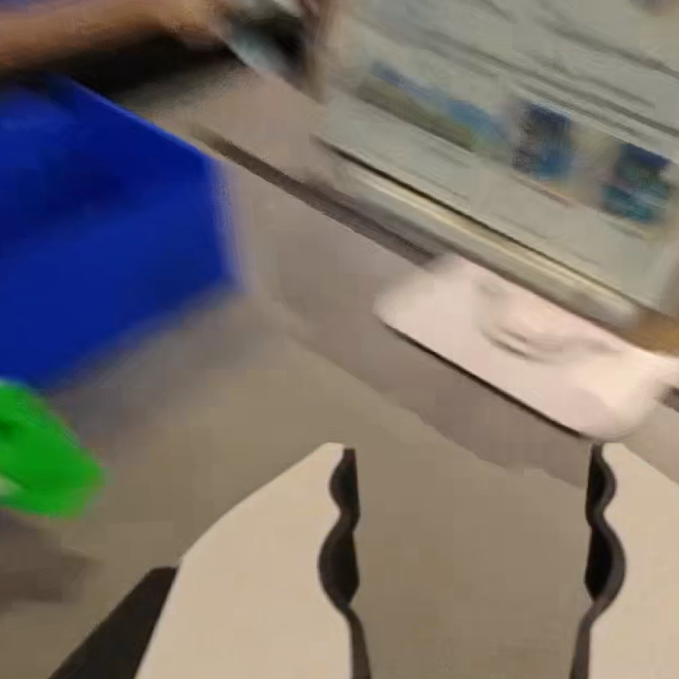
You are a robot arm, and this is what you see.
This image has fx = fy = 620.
### What depth does the camera see point (413,76) at?
17.5 in

### I'd like the distance from the camera to point (169,59).
42.7 in

### Is point (37,77) further back in the scene than point (518,32)? Write 1 for yes and 0 for no.
1

### Report the depth value at point (189,419).
19.4 in

### What's the camera depth reading for point (582,354)?
19.5 in

### Could you estimate how far point (489,379) is from the camera?
19.0 in

